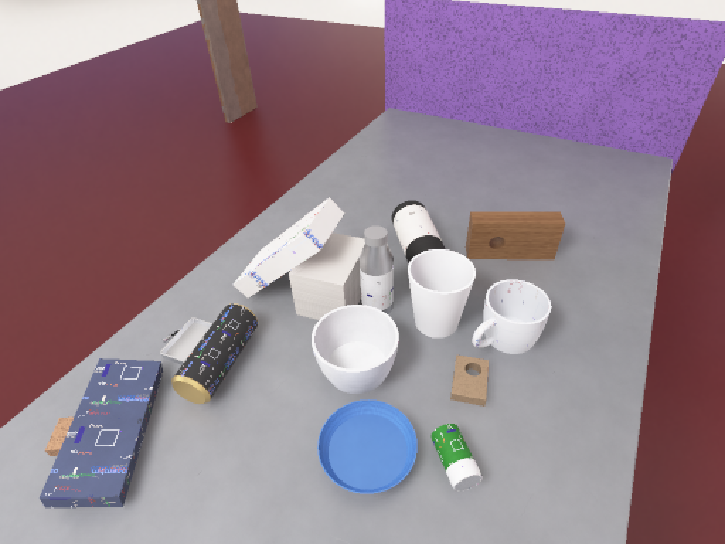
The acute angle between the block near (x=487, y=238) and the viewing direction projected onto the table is 85 deg.
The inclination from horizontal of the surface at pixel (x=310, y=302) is 90 deg.
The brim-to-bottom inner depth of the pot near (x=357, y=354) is 0.058m.
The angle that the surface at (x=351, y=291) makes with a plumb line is 0 deg.
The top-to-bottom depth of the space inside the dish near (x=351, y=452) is 0.015m.
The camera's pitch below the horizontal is 42 deg.
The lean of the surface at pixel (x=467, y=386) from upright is 90 deg.
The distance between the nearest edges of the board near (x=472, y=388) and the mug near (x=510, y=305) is 0.013m.
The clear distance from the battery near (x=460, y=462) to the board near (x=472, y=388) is 0.046m.
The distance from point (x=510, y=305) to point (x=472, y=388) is 0.152m.
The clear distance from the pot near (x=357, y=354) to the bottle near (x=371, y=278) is 0.038m.
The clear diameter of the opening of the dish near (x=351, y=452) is 0.109m.
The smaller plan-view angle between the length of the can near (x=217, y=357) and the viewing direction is 20 deg.
